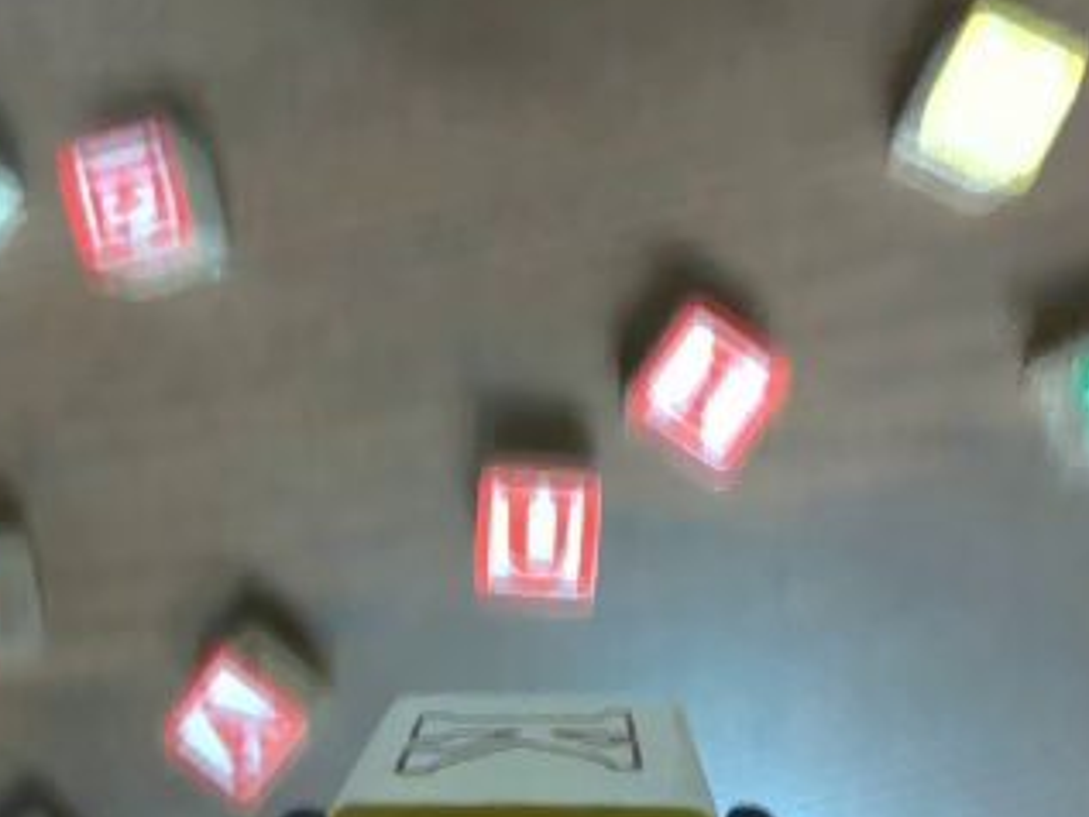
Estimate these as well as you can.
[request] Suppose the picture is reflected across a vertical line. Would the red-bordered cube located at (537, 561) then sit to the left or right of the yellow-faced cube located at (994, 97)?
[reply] right
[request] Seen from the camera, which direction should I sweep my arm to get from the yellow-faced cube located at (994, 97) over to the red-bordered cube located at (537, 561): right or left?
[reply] left
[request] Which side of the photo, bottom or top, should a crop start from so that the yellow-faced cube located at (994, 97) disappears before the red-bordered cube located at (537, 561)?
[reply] top
